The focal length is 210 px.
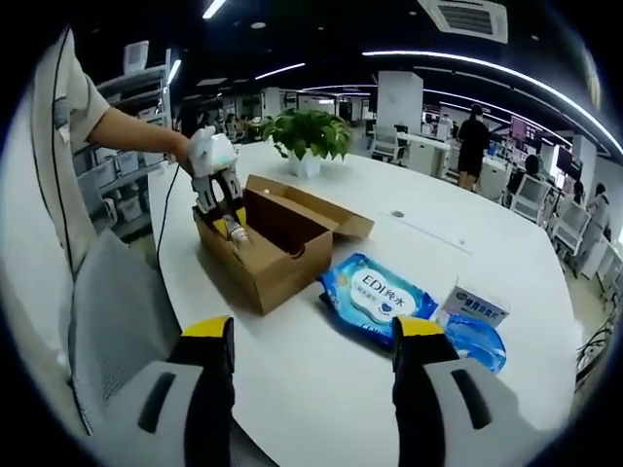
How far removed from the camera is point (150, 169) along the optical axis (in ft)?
5.36

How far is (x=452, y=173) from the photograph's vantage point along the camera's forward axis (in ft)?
7.97

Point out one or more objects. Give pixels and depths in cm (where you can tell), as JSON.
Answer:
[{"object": "blue pouch", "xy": [474, 338]}, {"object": "small blue-white carton", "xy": [475, 303], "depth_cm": 23.1}]

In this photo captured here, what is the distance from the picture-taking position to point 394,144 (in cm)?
296.3

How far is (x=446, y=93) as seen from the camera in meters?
4.09

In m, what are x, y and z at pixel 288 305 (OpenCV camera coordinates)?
(-0.038, 0.122, 0.315)

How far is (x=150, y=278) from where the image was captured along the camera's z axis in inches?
12.35

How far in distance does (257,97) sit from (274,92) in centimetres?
59.2

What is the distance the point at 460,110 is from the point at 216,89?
295.43 inches

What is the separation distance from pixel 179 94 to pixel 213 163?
694.1 cm

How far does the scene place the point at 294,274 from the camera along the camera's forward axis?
0.31 meters

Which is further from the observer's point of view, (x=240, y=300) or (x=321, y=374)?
(x=240, y=300)

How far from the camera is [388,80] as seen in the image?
165.70 inches

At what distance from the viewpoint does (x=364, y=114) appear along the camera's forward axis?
521.7 cm

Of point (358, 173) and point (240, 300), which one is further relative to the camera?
point (358, 173)

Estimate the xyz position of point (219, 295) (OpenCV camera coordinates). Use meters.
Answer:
(-0.164, 0.115, 0.323)

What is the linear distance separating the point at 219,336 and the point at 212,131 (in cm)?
28.8

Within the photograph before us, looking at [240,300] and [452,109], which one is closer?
[240,300]
